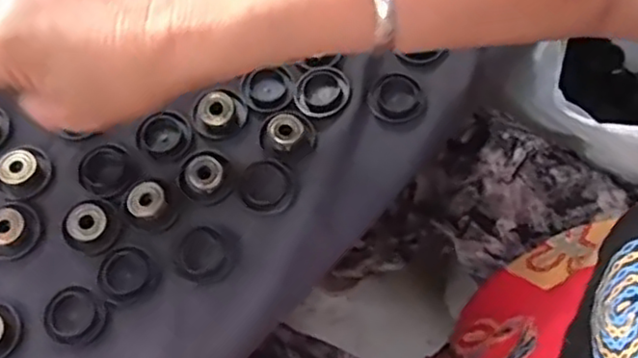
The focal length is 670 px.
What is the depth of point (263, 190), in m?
0.388
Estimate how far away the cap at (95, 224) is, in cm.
38.1
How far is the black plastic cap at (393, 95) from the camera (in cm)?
41.1
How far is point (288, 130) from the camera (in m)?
0.396
